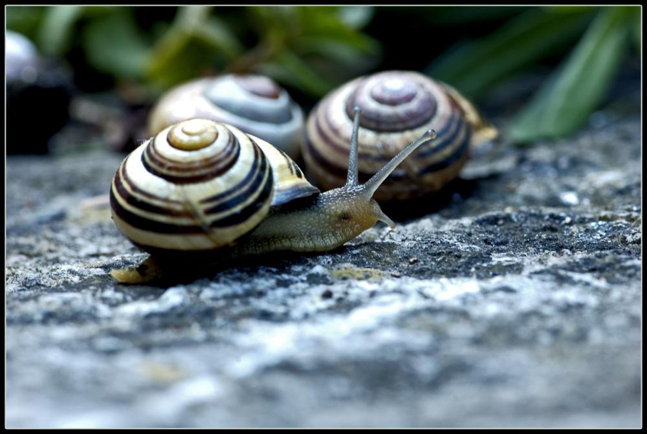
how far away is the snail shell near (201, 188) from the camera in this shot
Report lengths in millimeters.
Roughly 98 millimeters.
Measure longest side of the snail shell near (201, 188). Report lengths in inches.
Somewhere around 0.8 inches.
